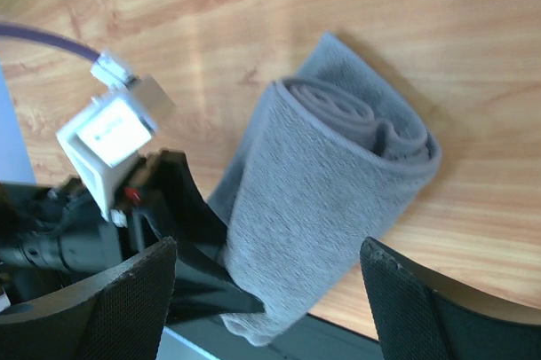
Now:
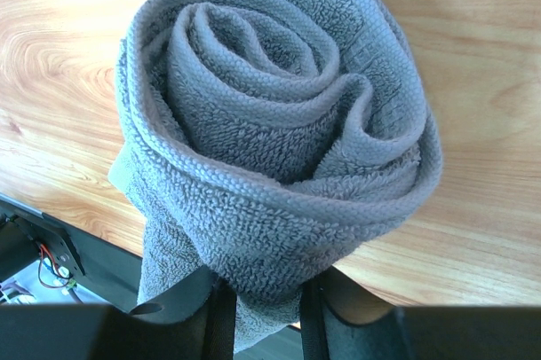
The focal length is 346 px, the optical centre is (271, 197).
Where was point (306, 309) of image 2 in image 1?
on the gripper
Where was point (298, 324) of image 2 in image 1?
[317, 312]
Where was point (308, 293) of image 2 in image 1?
on the gripper
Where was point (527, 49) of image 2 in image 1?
[440, 84]
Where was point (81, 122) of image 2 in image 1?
hidden
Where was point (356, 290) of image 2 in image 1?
on the gripper
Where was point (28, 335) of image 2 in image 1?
on the gripper
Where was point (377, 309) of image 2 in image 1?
on the gripper
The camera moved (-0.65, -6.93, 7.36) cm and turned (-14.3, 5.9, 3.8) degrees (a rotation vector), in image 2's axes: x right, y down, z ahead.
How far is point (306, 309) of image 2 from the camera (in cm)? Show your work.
In image 1: it moves with the camera, so can't triangulate
Depth by eye ≈ 9.8 cm
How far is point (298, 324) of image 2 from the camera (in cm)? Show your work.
In image 1: (317, 312)
Lens distortion: small
Corrected for the turn = (317, 312) rotated by (14.3, -5.9, -3.8) degrees = (284, 219)
Shift in y = 219 − 324 = -105 px
Pixels from centre = 219 − 197 = 22 px
Depth = (focal length × move down − pixels from centre × move ahead) / shift = (346 × (-6.93) − 22 × 7.36) / (-105) = (-2397.78 − 161.92) / (-105) = -2559.7 / (-105) = 24.4 cm
